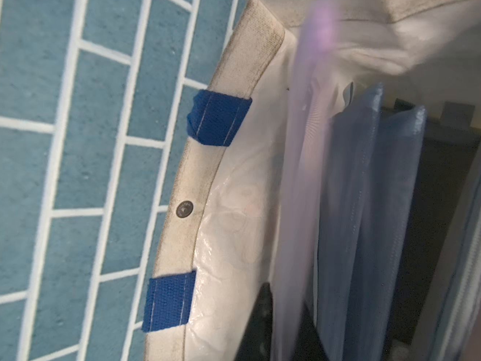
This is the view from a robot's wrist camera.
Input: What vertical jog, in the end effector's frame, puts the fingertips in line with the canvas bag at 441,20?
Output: It's 8.8 cm up.
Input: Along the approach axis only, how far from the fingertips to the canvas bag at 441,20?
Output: Close to 6.0 cm.
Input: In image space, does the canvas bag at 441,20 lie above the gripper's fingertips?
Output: Yes.
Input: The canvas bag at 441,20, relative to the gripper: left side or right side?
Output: Confirmed: right.
